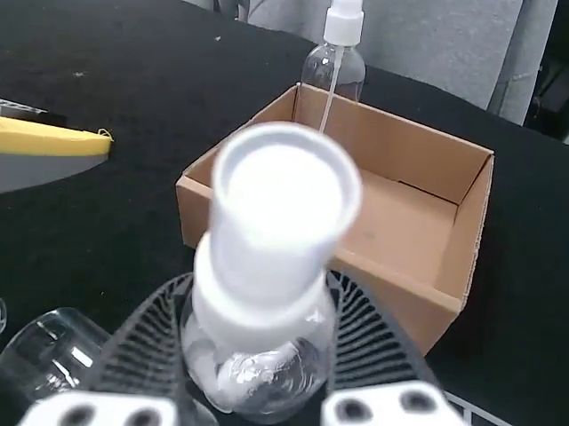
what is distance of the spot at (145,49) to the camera 42.2 cm
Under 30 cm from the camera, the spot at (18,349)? yes
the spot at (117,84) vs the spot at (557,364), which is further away the spot at (117,84)
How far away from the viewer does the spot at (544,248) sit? 28.8 cm
